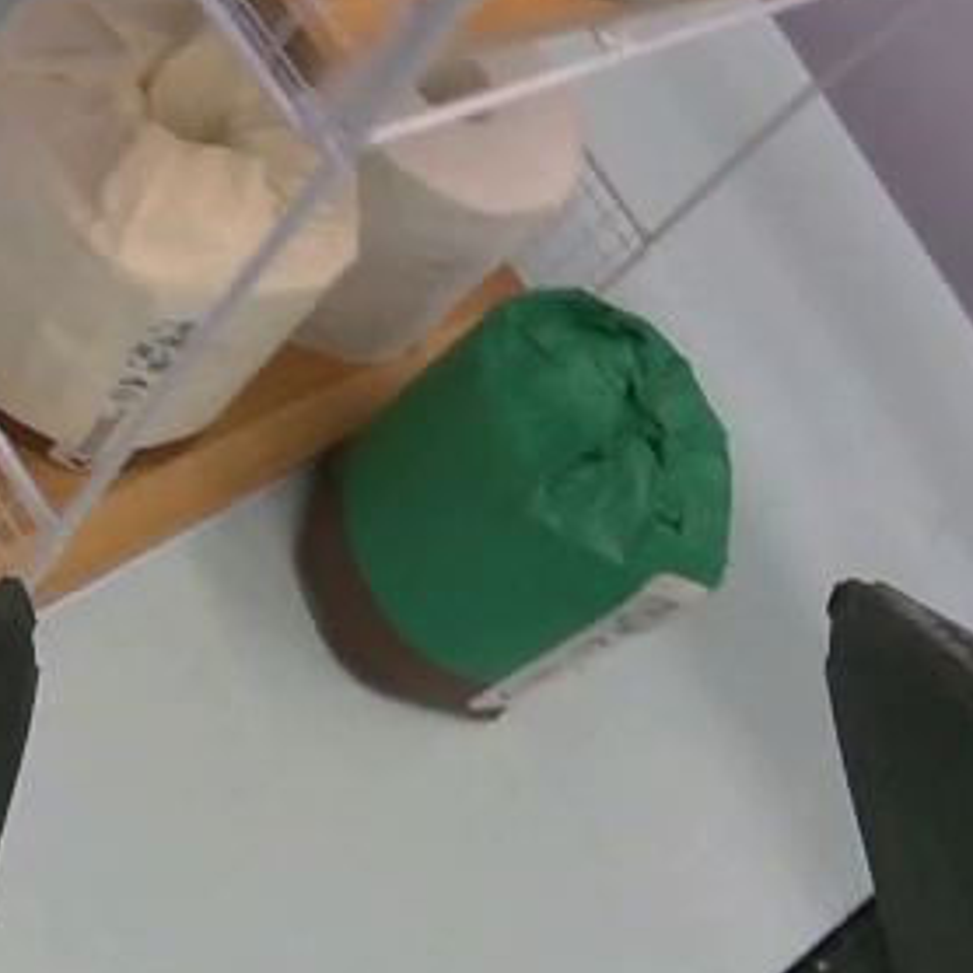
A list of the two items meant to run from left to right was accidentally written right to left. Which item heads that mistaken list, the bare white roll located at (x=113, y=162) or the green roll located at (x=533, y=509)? the green roll
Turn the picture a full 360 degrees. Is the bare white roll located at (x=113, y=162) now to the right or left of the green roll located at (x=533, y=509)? left
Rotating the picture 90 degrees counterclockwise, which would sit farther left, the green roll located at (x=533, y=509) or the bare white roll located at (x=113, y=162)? the bare white roll
